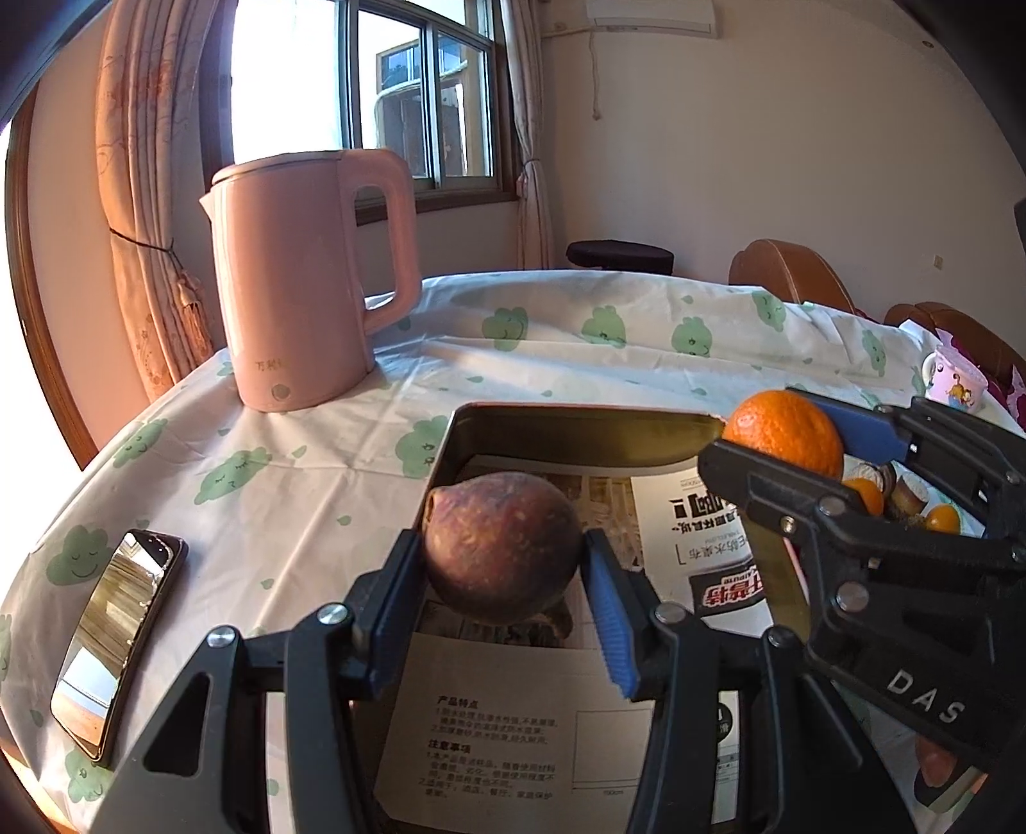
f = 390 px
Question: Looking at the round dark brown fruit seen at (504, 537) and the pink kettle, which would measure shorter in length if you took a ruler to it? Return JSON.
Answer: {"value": "round dark brown fruit"}

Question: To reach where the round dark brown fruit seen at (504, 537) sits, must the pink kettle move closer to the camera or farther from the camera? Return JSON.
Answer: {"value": "closer"}

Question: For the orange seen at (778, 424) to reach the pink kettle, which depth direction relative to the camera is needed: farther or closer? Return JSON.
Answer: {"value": "farther"}

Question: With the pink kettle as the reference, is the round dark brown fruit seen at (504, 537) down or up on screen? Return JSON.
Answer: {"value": "down"}

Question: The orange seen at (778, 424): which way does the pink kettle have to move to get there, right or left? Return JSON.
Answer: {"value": "right"}

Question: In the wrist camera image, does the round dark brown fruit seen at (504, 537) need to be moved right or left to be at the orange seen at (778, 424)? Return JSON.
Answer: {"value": "right"}

